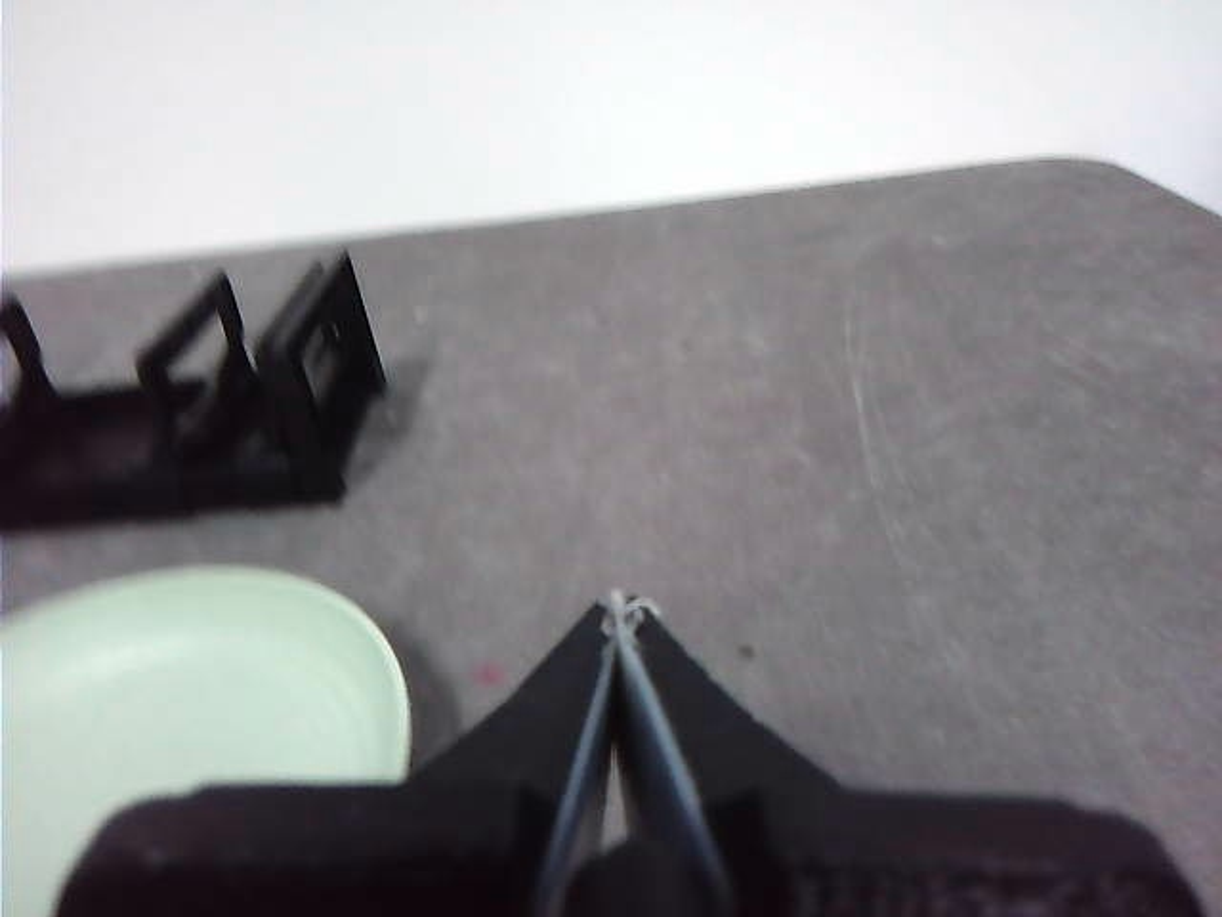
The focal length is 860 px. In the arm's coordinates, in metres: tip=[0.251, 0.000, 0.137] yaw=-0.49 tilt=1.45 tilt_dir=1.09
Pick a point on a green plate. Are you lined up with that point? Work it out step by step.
Green plate: pixel (176, 679)
Where the gripper would land if lowered straight down: below the picture
Gap right in the picture ≈ -0.173 m
Gap up in the picture ≈ 0.132 m
Picture right, in the arm's axes = (cos(yaw), sin(yaw)) = (cos(-0.49), sin(-0.49)) = (0.882, -0.471)
Picture up, in the arm's axes = (-sin(yaw), cos(yaw)) = (0.471, 0.882)
Move = gap right × picture right + gap up × picture up = -0.173 × (0.882, -0.471) + 0.132 × (0.471, 0.882) = (-0.090, 0.198) m
Target = tip + move = (0.251, 0.000) + (-0.090, 0.198) = (0.161, 0.198) m
Length of the move = √((-0.090)² + 0.198²) = 0.217 m
Lined up (within 0.02 m)? 0.217 ≥ 0.02, so no
